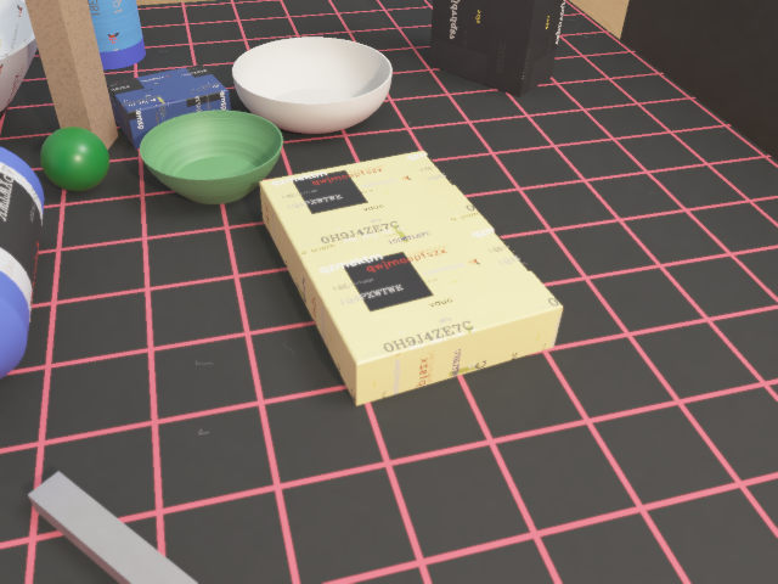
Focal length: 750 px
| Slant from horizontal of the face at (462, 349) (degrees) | 90 |
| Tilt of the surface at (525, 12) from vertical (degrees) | 1 |
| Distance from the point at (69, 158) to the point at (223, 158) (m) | 0.097 |
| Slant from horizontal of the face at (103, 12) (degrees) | 90 |
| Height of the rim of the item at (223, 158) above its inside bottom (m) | 0.026 |
